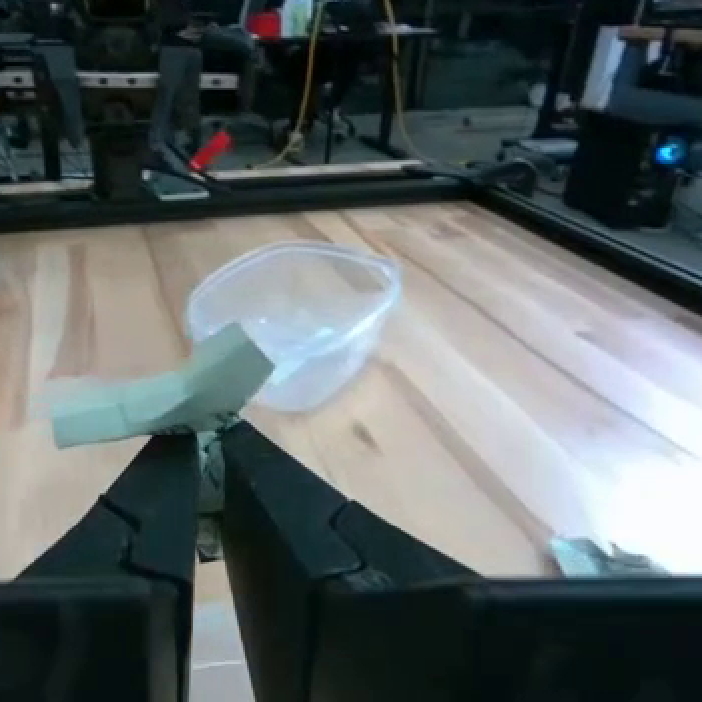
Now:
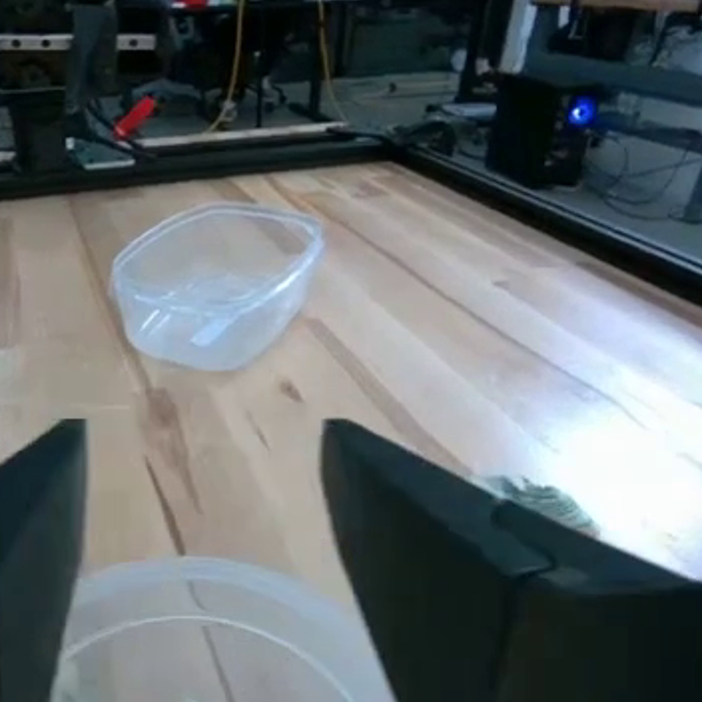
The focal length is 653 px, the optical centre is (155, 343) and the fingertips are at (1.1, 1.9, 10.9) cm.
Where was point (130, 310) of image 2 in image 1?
[205, 345]
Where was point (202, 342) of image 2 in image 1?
[275, 381]
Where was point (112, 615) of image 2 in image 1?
[209, 650]
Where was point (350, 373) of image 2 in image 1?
[425, 421]
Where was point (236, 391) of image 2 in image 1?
[308, 433]
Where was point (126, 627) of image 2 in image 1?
[212, 665]
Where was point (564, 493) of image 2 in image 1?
[655, 563]
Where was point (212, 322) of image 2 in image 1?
[285, 361]
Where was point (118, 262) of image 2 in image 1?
[195, 297]
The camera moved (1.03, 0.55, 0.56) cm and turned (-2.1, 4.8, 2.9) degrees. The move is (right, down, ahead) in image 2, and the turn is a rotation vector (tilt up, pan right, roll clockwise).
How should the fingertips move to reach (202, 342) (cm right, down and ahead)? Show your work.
Match in image 1: (275, 381)
Lens distortion: small
Corrected for the turn = (275, 381) rotated by (2.1, -4.8, -2.9) degrees = (220, 352)
Disparity in x = 220 − 202 = 18 px
Pixels from centre = 220 − 155 = 65 px
Depth = (focal length × move right − pixels from centre × move ahead) / disparity = (653 × 1.03 − 65 × 0.56) / 18 = (672.59 − 36.4) / 18 = 636.19 / 18 = 35.3 cm
Right of the camera = (x − centre x) × depth / focal length = (202 − 155) × 35.3 / 653 = 2.5 cm
Down from the camera = (y − centre y) × depth / focal length = (342 − 343) × 35.3 / 653 = -0.1 cm
From the fingertips = (right, down, depth) − fingertips = (2.5, -0.1, 35.3) − (1.1, 1.9, 10.9) = (1.4, -2.0, 24.4) cm
Would the fingertips close on that exact spot? no
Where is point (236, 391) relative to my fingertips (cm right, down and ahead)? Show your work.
Match in image 1: (308, 433)
Lens distortion: small
Corrected for the turn = (308, 433) rotated by (2.1, -4.8, -2.9) degrees = (254, 401)
Disparity in x = 254 − 236 = 18 px
Pixels from centre = 254 − 155 = 99 px
Depth = (focal length × move right − pixels from centre × move ahead) / disparity = (653 × 1.03 − 99 × 0.56) / 18 = (672.59 − 55.44) / 18 = 617.15 / 18 = 34.3 cm
Right of the camera = (x − centre x) × depth / focal length = (236 − 155) × 34.3 / 653 = 4.3 cm
Down from the camera = (y − centre y) × depth / focal length = (391 − 343) × 34.3 / 653 = 2.5 cm
From the fingertips = (right, down, depth) − fingertips = (4.3, 2.5, 34.3) − (1.1, 1.9, 10.9) = (3.2, 0.6, 23.4) cm
Would the fingertips close on that exact spot? no
